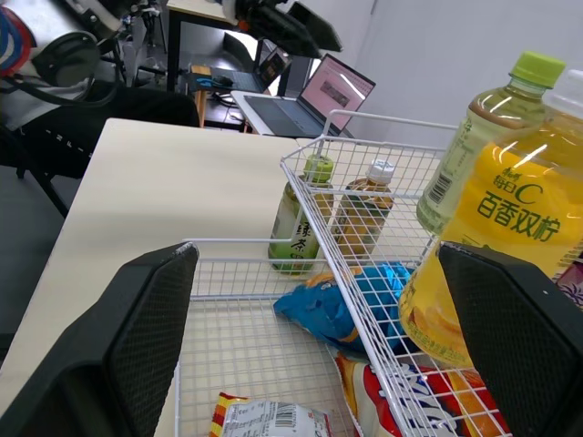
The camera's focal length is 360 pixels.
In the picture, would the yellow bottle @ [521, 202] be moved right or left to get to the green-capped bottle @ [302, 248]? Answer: left
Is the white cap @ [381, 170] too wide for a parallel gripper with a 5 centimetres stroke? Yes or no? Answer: no
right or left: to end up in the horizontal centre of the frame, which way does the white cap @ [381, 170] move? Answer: left
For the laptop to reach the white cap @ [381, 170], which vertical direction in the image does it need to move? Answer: down
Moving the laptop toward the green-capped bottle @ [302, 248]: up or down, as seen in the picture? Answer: down
